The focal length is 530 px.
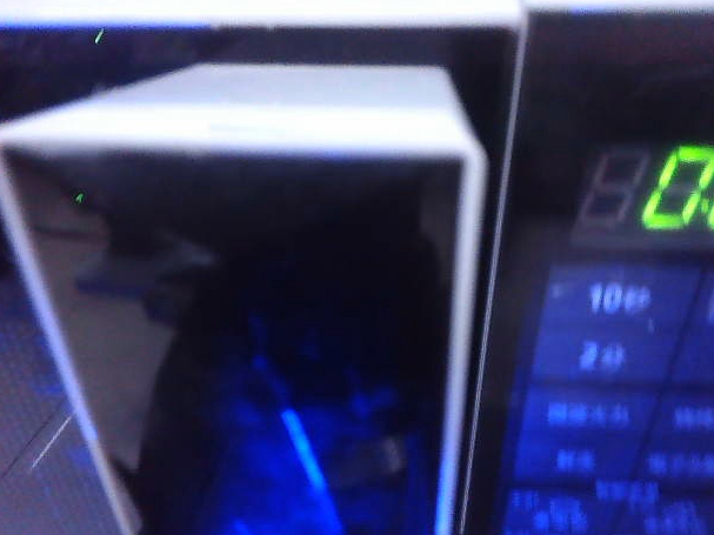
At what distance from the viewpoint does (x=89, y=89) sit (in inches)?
3.31

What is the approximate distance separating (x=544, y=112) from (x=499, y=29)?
0.014 m

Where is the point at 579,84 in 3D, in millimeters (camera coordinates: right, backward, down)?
(33, -78, -27)

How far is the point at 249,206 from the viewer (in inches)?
1.99

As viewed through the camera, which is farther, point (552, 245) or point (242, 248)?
point (552, 245)

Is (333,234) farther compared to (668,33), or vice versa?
(668,33)

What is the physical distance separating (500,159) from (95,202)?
0.059 metres

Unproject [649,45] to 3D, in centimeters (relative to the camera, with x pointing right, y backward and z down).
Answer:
(4.2, -7.7, -3.2)

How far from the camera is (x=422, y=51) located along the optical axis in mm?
80

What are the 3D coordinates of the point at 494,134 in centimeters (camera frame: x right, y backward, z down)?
(2.1, -8.3, -2.1)

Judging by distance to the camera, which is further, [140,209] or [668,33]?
[668,33]

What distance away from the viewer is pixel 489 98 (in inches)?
3.16

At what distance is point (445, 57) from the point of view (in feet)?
0.260

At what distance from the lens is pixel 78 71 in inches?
3.29

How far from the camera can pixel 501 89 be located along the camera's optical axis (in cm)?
8.0

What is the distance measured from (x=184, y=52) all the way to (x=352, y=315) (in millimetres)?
53

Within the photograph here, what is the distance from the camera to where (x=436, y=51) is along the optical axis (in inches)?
3.12

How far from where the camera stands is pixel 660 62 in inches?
3.06
